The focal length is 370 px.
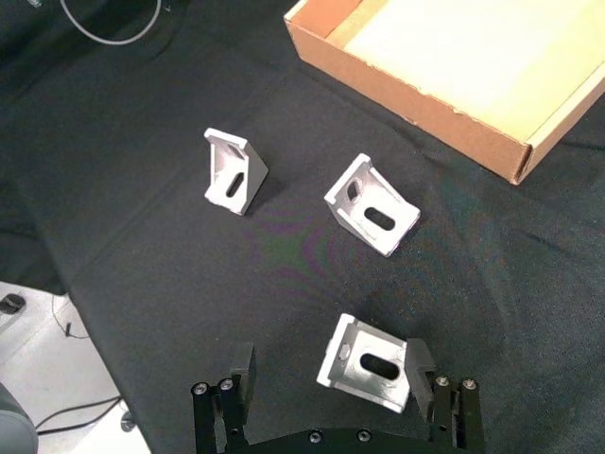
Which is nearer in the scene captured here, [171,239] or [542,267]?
[542,267]

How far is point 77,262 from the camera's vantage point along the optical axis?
30.1 centimetres

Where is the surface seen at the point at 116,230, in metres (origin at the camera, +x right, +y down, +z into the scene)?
(-0.150, 0.002, 0.301)

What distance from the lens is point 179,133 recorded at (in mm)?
320

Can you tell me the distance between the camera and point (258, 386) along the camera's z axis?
0.224 metres

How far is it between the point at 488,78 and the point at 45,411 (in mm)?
1499

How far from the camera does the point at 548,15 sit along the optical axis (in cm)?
25.9

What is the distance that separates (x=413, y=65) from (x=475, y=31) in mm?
50

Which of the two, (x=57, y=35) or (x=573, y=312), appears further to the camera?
(x=57, y=35)

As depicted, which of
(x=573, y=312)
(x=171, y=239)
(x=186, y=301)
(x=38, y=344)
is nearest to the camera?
(x=573, y=312)

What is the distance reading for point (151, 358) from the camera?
25.1 cm

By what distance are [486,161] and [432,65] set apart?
0.302 feet

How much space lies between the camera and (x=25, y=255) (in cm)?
117.9

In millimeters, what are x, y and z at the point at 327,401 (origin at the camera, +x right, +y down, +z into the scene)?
(15, 98, 210)

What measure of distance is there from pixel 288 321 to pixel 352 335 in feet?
0.156

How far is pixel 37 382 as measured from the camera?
4.046 ft

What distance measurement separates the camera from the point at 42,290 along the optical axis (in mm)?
1338

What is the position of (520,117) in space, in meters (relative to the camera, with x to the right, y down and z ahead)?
(0.139, -0.070, 0.235)

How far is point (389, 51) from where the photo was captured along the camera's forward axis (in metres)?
0.285

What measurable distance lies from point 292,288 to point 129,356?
0.413 ft

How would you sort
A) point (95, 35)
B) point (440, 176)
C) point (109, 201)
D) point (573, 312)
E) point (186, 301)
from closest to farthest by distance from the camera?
point (573, 312), point (440, 176), point (186, 301), point (109, 201), point (95, 35)

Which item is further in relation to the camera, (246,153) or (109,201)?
(109,201)

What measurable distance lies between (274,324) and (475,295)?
4.72 inches
